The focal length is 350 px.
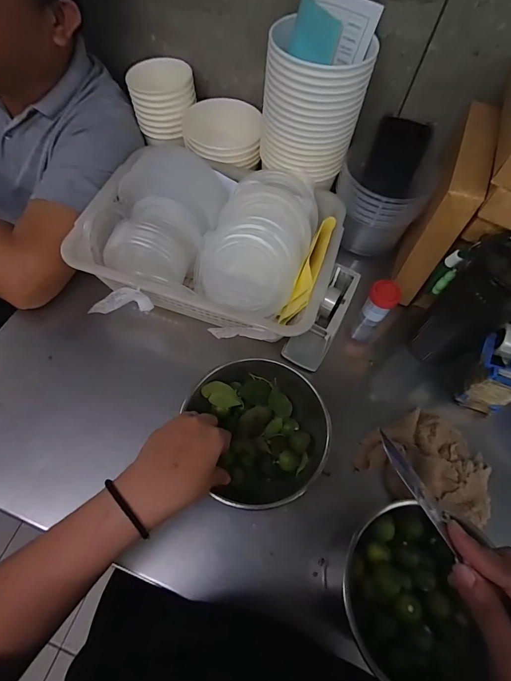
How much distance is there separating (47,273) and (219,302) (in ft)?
0.844

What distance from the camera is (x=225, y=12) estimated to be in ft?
1.724

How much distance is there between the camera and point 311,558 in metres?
0.409

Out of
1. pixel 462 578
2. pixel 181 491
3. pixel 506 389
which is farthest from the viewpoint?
pixel 506 389

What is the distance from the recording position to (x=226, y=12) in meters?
0.525

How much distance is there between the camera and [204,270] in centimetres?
52.4

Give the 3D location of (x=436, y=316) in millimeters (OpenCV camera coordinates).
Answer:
(261, -33, 516)

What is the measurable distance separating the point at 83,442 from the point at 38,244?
0.943 feet

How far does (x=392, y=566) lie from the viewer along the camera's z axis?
1.145 ft

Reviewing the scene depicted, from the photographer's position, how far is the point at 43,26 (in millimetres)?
467

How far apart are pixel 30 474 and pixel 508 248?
0.617 m

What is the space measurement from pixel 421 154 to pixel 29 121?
2.055 feet

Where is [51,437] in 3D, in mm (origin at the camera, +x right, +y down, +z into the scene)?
(-271, 129, 461)

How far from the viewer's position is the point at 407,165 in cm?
57.8

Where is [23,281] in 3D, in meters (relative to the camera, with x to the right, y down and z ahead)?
(-0.328, -0.082, 0.494)

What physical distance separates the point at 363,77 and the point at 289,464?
50.3 centimetres

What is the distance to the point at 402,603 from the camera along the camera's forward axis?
1.079ft

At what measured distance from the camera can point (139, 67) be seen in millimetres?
575

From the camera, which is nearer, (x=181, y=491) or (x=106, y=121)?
(x=181, y=491)

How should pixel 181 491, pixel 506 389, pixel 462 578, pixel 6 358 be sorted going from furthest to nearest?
pixel 6 358
pixel 506 389
pixel 181 491
pixel 462 578

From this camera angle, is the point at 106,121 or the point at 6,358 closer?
the point at 6,358

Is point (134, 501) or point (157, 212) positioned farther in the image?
point (157, 212)

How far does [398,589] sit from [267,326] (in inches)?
11.81
